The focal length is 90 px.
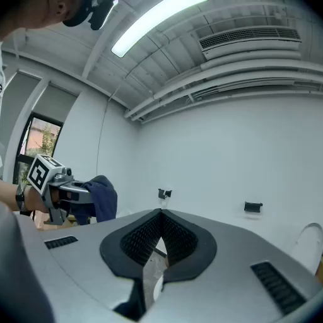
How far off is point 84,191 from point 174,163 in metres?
1.335

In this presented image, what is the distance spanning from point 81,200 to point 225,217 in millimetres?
1226

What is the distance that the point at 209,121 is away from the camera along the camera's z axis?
124.5cm

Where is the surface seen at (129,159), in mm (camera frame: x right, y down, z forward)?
(-718, -36, 2086)

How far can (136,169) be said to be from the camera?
1.989 metres

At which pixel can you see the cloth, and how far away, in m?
[103,196], 0.181 m

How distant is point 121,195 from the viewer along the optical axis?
1.863 metres

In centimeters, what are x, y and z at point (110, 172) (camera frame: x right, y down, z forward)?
(-100.6, 21.7, 175.3)

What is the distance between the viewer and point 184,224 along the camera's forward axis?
0.072m

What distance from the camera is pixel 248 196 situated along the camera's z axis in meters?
0.759

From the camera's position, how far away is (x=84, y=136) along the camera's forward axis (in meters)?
1.397

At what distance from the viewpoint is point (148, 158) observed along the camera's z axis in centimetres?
184.3

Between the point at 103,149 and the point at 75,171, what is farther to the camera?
the point at 103,149

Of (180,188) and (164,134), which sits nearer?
(180,188)

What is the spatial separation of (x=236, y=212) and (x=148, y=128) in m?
2.167

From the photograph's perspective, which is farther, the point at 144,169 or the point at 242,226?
the point at 144,169

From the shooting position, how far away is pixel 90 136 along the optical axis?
4.860 feet

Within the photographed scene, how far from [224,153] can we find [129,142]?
1871mm
